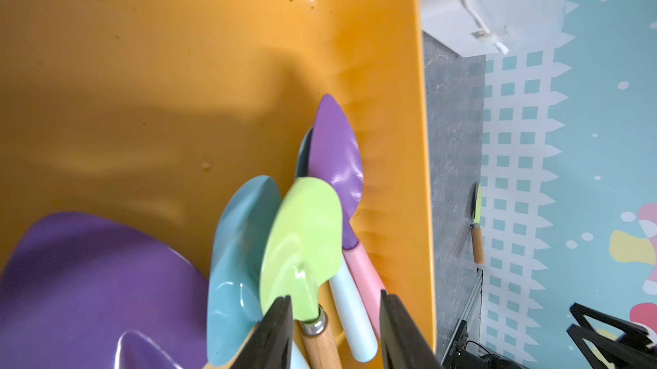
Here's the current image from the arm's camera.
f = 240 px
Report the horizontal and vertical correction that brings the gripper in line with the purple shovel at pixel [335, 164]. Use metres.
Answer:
right: 0.002 and up: 0.022
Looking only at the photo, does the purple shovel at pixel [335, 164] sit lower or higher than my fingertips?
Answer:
higher
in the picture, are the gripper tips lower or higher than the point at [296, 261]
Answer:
lower
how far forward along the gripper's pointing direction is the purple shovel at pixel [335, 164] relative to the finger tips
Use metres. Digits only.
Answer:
0.083
